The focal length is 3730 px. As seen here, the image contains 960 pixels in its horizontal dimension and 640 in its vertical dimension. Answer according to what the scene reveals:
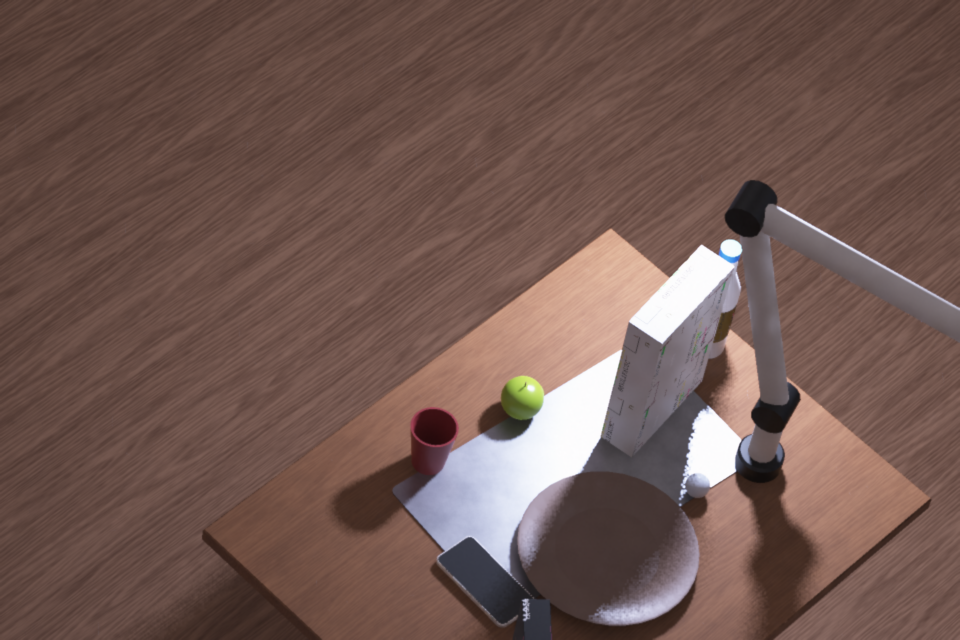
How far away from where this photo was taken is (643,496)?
536.7 centimetres

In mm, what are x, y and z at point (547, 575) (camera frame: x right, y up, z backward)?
(95, -361, -5268)

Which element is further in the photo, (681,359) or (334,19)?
(334,19)

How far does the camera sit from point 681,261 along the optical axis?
6.429 meters

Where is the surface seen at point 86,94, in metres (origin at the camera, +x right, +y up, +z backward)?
(-0.686, 0.393, -6.495)

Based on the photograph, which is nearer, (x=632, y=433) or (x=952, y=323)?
(x=952, y=323)

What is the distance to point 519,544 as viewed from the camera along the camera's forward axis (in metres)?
5.288

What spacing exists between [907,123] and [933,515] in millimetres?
846

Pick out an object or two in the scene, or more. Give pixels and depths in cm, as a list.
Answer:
- plate (608,548): 531.7 cm
- box (666,350): 524.0 cm

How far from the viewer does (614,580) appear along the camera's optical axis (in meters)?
5.285

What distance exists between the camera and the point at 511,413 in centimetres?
541.0

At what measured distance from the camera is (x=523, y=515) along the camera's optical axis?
17.449 feet

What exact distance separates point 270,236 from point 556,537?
122.5cm

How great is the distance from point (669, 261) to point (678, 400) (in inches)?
38.88

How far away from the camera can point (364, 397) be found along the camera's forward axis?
6178 millimetres

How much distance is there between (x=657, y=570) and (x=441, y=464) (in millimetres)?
344

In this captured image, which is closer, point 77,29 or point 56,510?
point 56,510

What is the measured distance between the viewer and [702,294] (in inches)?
207.00
